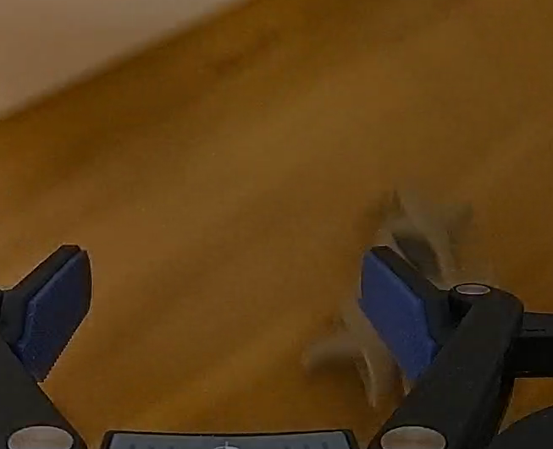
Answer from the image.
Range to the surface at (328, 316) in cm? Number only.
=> 26.0
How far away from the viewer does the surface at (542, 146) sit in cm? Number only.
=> 29.5
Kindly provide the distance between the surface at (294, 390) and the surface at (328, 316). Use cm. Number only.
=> 3.3
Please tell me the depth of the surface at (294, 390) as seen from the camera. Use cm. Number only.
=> 25.0
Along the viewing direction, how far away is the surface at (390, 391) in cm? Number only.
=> 24.3
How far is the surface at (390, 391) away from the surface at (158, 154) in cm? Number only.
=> 14.2
